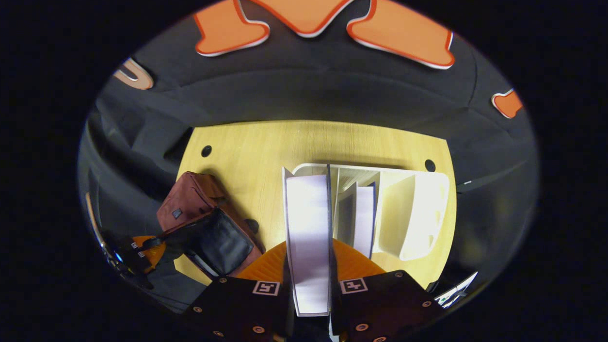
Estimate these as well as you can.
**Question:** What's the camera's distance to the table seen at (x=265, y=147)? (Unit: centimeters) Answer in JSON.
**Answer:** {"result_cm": 50.4}

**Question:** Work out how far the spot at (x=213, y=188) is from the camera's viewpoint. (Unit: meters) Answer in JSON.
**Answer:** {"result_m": 0.401}

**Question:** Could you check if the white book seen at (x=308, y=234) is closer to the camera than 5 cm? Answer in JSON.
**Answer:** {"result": false}

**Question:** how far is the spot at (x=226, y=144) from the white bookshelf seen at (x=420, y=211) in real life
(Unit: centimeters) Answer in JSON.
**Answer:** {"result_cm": 64.2}

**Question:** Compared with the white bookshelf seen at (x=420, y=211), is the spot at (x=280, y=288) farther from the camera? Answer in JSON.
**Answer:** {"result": false}

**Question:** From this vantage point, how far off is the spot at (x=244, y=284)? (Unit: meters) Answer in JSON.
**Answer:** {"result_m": 0.058}

